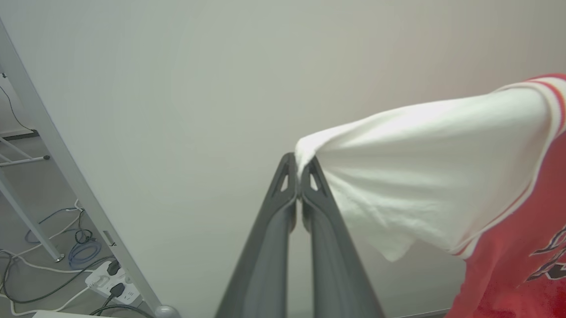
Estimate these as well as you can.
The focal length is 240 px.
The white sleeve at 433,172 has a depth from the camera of 135 mm.
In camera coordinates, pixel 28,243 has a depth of 1016 mm.
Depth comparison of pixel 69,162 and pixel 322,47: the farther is pixel 69,162.
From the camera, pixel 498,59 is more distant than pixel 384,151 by 133 mm.
